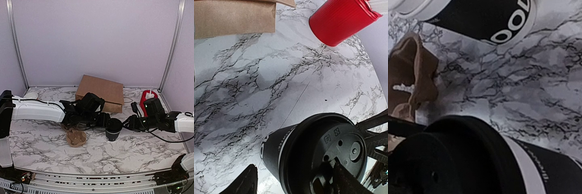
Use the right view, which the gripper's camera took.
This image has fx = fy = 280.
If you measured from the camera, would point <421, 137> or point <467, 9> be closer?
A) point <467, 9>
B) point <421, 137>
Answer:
B
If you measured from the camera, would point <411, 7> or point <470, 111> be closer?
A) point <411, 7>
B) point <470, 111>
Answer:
A
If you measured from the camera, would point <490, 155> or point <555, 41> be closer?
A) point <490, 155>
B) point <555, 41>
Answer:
A
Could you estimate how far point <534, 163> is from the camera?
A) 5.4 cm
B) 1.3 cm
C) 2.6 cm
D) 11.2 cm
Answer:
D
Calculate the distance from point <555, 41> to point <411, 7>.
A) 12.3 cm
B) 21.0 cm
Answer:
A
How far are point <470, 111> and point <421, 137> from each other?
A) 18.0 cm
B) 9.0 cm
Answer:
A
